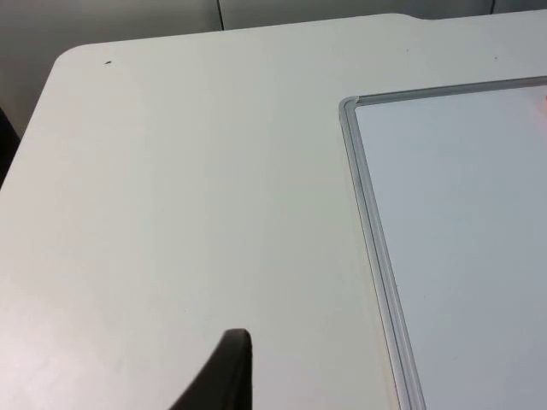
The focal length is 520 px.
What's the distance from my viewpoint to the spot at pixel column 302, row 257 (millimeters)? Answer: 470
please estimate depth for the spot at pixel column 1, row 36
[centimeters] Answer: 79.7
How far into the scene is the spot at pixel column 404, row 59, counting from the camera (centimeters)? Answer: 65.5
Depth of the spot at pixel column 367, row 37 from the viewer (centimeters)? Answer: 69.6
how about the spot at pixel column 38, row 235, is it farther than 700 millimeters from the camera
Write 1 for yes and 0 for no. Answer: 0
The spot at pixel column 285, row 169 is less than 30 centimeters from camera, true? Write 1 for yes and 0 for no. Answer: 0
